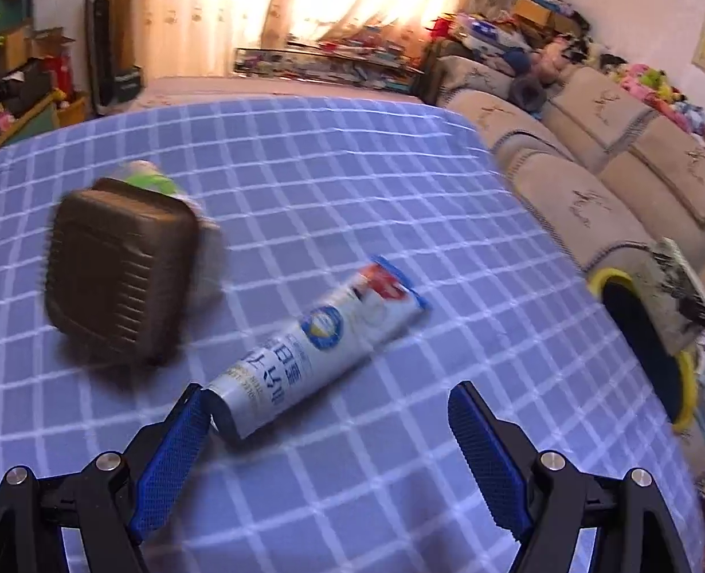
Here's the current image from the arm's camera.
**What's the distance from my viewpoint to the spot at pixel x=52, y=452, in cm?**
8.8cm

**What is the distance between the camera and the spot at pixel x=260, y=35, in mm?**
1974mm

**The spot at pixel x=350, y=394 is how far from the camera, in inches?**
5.6in

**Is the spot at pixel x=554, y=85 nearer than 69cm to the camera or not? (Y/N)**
N

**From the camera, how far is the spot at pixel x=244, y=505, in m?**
0.102m

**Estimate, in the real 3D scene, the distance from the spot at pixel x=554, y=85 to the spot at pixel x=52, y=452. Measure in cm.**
253.5cm

